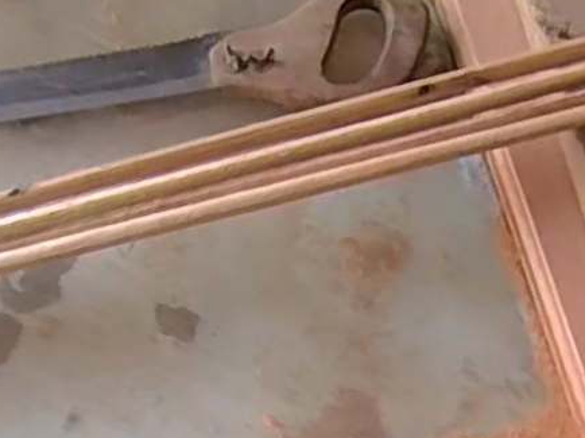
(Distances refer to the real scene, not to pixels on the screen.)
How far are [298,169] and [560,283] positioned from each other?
19.2cm

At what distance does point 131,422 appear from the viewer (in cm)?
54.4

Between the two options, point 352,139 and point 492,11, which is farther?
point 492,11

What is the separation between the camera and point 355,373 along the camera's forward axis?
0.559 m

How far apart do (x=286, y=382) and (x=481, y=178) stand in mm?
194

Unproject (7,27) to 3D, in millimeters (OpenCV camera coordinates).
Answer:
(-211, -141, 621)

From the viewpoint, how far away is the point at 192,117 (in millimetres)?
601

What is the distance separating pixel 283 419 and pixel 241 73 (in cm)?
23.9

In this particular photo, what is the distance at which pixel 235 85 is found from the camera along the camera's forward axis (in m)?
0.596

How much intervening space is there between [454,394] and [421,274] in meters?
0.083

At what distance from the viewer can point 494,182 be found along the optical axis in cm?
58.5

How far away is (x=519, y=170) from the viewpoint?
582 millimetres

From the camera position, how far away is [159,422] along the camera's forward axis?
0.545m

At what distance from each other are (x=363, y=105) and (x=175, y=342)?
0.199 m

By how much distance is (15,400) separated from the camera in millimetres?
546

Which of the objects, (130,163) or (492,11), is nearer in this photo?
(130,163)

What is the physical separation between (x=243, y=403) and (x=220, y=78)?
22.6 cm

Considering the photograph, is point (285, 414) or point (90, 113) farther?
point (90, 113)

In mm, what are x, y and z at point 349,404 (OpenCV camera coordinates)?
(37, 120, 544)

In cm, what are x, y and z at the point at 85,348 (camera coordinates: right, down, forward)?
(-13.9, 8.7, 55.9)

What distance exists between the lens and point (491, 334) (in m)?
0.575
